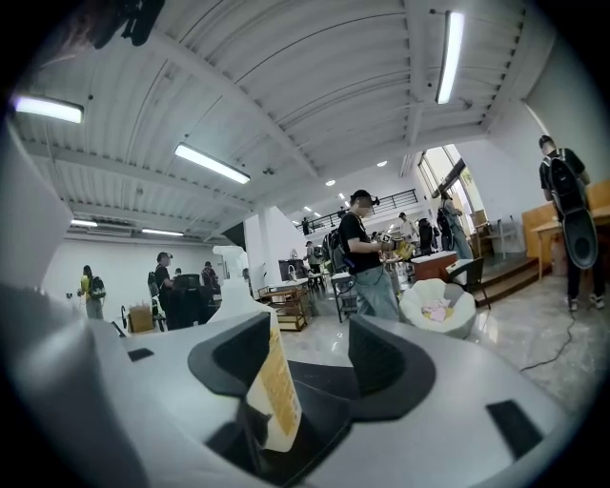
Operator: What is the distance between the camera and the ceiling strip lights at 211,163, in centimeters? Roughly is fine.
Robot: 165 cm
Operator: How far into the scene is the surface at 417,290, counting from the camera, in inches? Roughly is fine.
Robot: 59 in
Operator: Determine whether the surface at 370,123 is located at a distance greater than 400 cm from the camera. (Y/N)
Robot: N
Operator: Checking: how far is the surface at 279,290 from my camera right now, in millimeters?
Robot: 2751 mm
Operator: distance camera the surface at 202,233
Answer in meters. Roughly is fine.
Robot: 4.38 m
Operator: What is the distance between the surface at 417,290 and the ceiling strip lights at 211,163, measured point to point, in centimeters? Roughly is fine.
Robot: 324 cm
